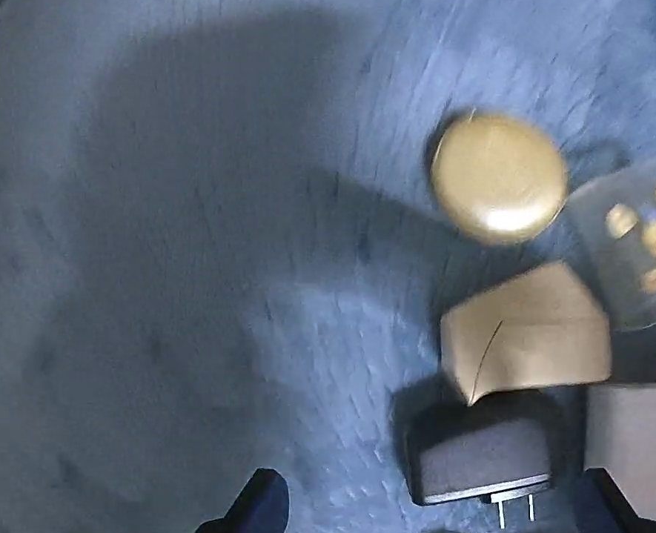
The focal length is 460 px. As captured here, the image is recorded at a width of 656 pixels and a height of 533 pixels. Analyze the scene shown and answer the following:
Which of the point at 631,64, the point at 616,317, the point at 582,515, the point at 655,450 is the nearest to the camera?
the point at 582,515

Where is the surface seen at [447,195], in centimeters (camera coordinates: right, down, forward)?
(4.4, -2.8, 16.7)

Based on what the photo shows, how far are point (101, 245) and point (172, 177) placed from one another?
4.3cm

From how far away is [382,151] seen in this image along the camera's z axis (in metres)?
0.18

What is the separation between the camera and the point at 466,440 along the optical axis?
140 millimetres

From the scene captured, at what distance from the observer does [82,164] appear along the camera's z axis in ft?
0.64

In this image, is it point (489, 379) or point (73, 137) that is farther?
point (73, 137)

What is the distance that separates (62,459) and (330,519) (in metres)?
0.13

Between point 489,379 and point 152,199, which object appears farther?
point 152,199

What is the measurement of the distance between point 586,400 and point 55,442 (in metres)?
0.24

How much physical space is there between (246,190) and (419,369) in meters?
0.10

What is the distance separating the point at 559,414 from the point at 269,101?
172 mm

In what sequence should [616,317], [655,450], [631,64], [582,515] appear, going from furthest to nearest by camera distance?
[631,64], [616,317], [655,450], [582,515]

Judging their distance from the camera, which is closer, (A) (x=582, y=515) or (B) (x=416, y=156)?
(A) (x=582, y=515)

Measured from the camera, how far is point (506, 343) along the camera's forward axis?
14.3 cm

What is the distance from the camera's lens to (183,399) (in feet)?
0.56

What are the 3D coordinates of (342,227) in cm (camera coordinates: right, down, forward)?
(0.5, -1.5, 17.8)

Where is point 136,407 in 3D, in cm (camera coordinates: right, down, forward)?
(-8.3, 5.4, 17.3)

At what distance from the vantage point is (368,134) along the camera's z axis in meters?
0.18

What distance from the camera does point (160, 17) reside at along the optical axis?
0.21 metres

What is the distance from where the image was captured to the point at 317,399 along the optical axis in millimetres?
168

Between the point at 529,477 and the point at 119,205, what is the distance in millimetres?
199

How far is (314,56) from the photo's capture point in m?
0.19
